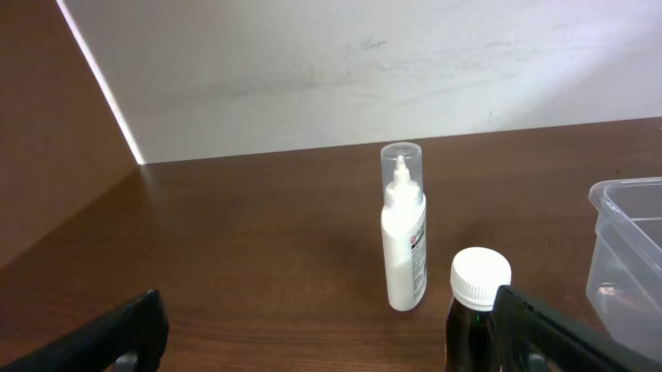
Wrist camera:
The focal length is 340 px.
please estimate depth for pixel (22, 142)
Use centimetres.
approx. 51.5 cm
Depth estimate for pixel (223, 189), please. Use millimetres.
approx. 573 mm
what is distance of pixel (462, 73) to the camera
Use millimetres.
approx. 555 mm
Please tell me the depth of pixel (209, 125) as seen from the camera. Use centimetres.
approx. 68.0 cm
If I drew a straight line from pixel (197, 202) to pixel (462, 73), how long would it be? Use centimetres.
approx. 48.8 cm
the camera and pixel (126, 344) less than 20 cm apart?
yes
